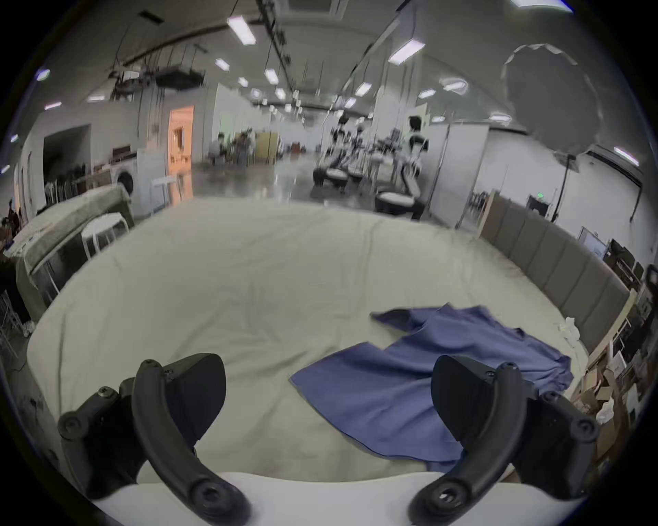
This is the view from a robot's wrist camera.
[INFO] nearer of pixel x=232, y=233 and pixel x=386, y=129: pixel x=232, y=233
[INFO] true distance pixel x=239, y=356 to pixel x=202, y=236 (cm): 45.5
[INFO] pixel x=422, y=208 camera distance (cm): 255.0
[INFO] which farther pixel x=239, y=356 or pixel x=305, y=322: pixel x=305, y=322
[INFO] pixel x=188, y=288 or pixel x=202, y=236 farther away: pixel x=202, y=236
